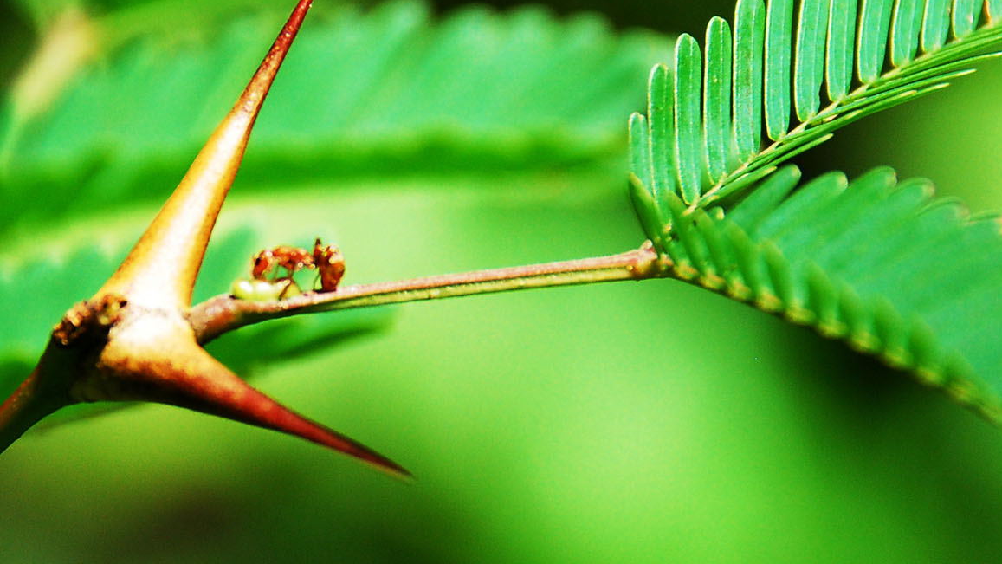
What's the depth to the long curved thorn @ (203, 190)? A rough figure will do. About 90 mm from the camera.
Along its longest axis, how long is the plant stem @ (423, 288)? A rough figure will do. About 26 mm.
